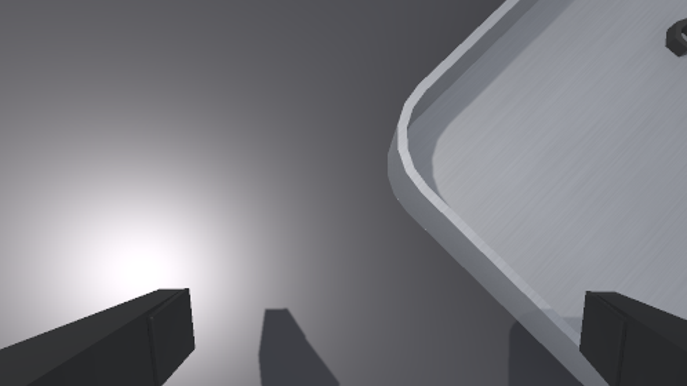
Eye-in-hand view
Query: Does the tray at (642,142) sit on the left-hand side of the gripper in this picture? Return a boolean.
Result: False
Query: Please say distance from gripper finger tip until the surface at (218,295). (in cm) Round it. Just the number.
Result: 8
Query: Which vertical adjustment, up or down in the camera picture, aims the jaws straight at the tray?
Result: up
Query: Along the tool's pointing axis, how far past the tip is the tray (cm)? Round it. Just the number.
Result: 8
